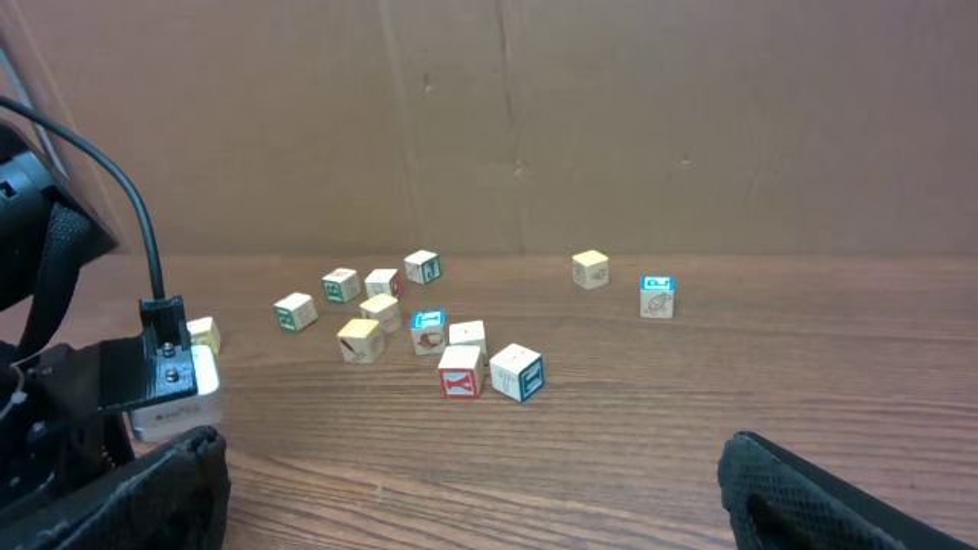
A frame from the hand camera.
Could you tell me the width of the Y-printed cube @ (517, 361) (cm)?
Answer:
4.6 cm
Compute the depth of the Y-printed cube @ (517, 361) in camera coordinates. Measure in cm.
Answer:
38.7 cm
